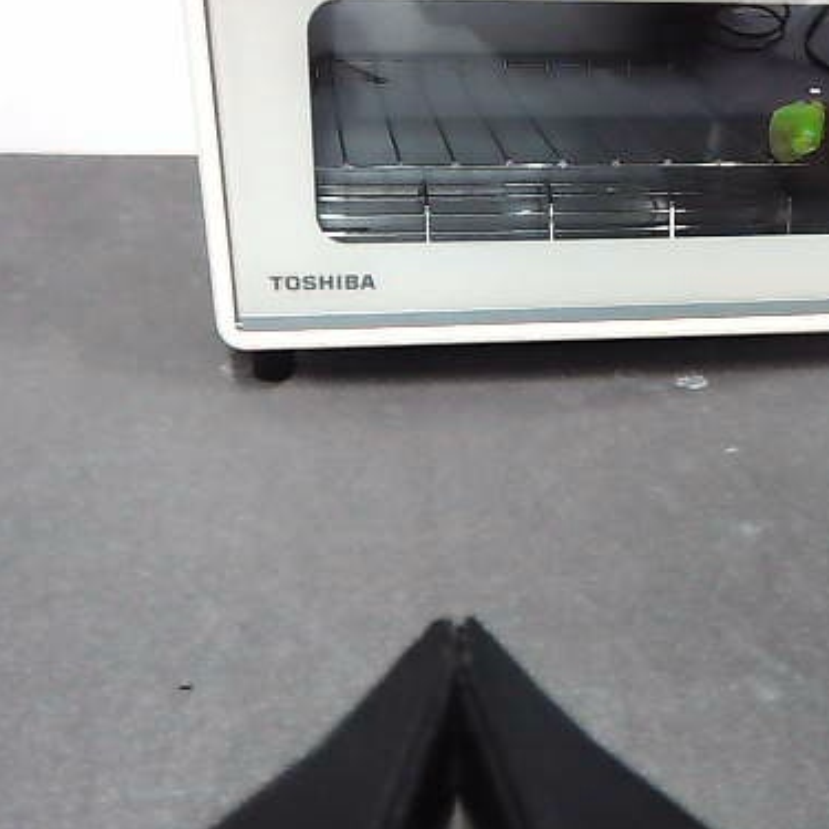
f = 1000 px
Query: How far do the fingertips need to slide left or right to match up with the oven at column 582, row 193? (Unit: inches) Round it. Just the number. Use signs: + is right.
Result: 2
Query: In the eye-in-hand camera, how far vertically is the oven from the gripper's approach line? (Unit: inches) Round it. Just the number. Use signs: + is down.
Result: -1
Query: How far does the camera sit from the oven? (Unit: inches) Round it. Just the number.
Result: 16
